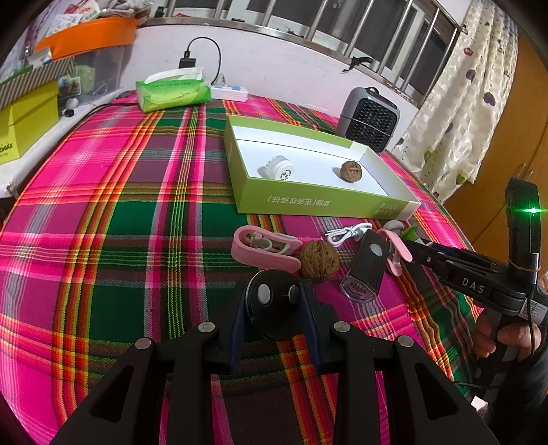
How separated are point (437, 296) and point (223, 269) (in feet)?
0.733

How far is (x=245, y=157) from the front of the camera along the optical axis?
237mm

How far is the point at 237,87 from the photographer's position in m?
0.443

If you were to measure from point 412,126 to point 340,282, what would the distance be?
2.875 ft

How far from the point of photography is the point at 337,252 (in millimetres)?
176

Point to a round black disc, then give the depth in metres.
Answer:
[273, 301], 0.104 metres

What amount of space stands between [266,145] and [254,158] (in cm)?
4.6

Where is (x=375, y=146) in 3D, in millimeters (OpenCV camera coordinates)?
(204, -155, 376)

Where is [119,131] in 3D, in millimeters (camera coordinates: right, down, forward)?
(-211, -128, 216)

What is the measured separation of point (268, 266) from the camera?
0.139 m

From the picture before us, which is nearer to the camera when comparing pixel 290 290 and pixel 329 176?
pixel 290 290

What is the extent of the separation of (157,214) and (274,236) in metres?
0.093

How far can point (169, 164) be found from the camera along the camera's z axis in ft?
0.635

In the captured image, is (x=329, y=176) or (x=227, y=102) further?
(x=227, y=102)

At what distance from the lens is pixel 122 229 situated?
0.418 feet

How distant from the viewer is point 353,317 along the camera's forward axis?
13.4cm

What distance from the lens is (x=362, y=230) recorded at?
0.613ft

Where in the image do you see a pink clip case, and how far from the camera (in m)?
[263,249], 0.137 m

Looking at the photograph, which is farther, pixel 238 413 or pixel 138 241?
pixel 138 241
